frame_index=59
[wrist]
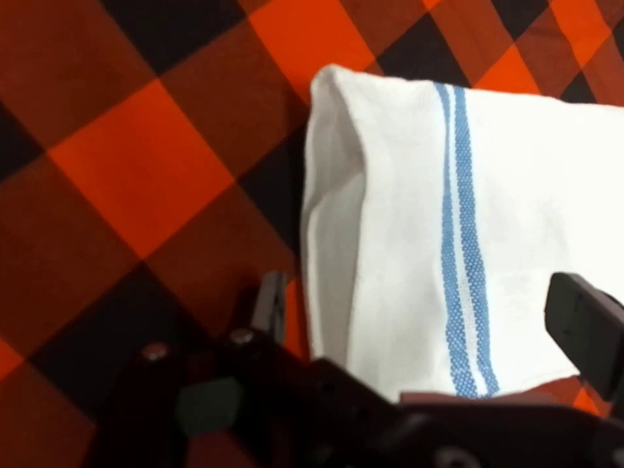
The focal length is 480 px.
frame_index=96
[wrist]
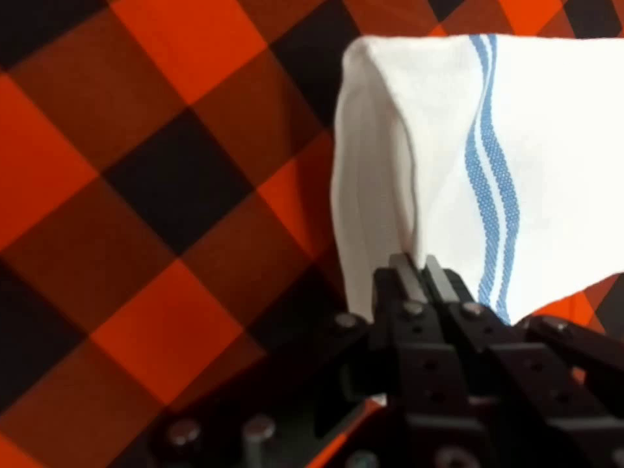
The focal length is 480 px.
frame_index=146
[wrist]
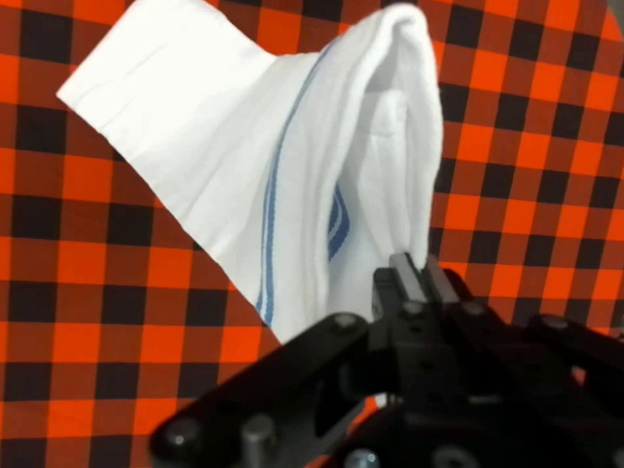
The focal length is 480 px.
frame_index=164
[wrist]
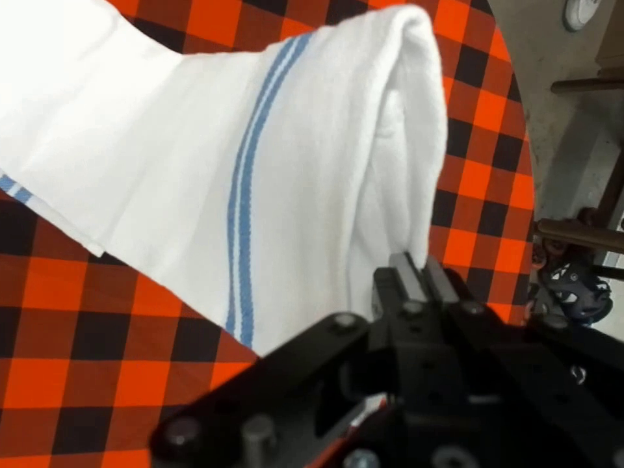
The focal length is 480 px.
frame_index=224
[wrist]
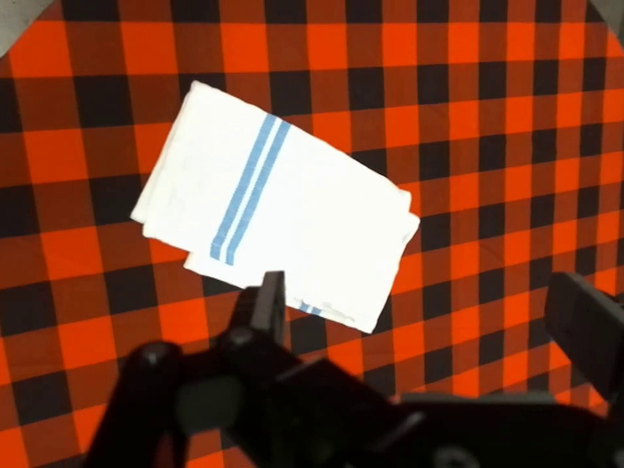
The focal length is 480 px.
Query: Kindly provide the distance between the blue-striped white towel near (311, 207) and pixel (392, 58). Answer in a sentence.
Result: Taking depth into account, the blue-striped white towel near (311, 207) and pixel (392, 58) are 17.1 centimeters apart.
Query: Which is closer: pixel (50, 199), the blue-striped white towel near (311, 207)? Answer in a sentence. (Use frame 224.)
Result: Between pixel (50, 199) and the blue-striped white towel near (311, 207), the one closer to the camera is pixel (50, 199).
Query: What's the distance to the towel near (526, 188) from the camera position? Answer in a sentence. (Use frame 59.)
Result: The range from the camera to the towel near (526, 188) is 21.8 centimeters.
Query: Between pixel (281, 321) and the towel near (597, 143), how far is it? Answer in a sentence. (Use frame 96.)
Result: The vector from the towel near (597, 143) to pixel (281, 321) has a length of 17.6 centimeters.
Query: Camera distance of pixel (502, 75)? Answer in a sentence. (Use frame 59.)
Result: Pixel (502, 75) has a depth from the camera of 22.2 centimeters.
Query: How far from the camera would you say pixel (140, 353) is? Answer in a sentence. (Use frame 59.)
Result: The distance from the camera to pixel (140, 353) is 10.6 centimeters.
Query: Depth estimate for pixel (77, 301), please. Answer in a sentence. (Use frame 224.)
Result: From the lens, pixel (77, 301) is about 40.4 centimeters away.
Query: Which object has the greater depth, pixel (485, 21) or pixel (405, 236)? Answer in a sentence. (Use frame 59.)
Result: Of pixel (485, 21) and pixel (405, 236), the one farther from the camera is pixel (485, 21).
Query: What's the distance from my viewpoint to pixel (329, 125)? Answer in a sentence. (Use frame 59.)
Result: The distance between the camera and pixel (329, 125) comes out to 15.6 centimeters.
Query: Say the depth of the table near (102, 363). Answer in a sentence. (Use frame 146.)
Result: In camera coordinates, the table near (102, 363) has a depth of 48.0 centimeters.
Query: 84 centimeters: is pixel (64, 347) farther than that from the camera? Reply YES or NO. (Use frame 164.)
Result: NO.
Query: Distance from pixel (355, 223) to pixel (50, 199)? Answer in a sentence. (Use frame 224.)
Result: The distance of pixel (50, 199) from pixel (355, 223) is about 27.1 centimeters.
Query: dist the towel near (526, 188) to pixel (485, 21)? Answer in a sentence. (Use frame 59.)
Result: The estimated distance from pixel (485, 21) to the towel near (526, 188) is 7.9 centimeters.
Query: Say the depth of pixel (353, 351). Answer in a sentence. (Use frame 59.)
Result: The distance between the camera and pixel (353, 351) comes out to 15.1 centimeters.
